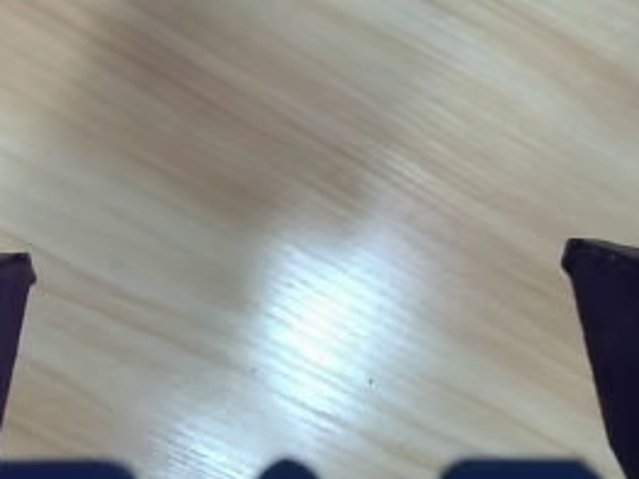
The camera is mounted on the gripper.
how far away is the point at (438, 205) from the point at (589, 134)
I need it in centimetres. Around 5.9 centimetres, point to point.
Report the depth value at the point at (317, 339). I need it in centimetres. Estimated at 26.4 centimetres.
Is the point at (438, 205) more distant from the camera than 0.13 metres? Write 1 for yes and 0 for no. 1
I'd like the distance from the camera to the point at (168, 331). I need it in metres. It's roughly 0.258 metres from the lens.
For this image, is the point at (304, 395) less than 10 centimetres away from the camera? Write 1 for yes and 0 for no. 0
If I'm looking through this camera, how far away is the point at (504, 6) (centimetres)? It's about 26.0 centimetres away.
